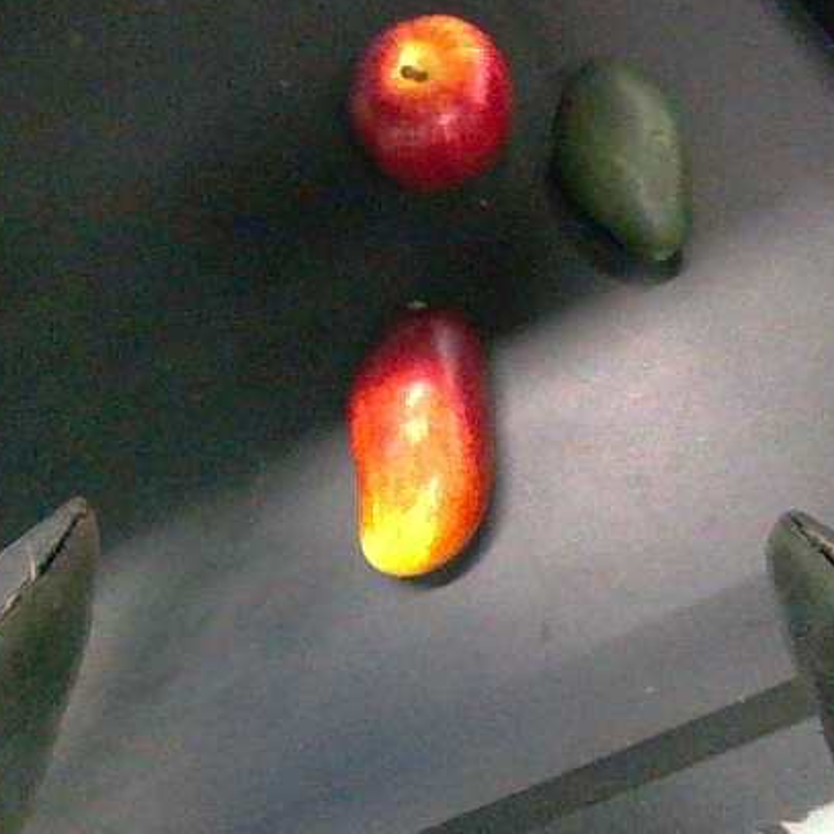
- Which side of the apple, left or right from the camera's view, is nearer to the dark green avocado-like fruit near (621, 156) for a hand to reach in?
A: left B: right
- B
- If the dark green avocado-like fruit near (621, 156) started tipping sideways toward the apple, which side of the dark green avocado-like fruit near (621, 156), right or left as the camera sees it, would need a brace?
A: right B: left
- B
